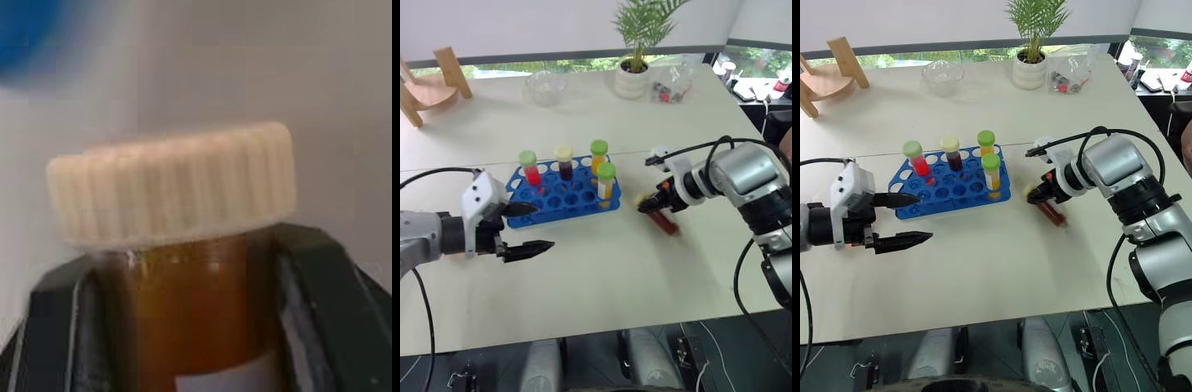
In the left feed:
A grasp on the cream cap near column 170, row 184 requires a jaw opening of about 1.4 cm.
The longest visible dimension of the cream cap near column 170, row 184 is 3.1 cm.
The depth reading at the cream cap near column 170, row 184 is 8.3 cm.
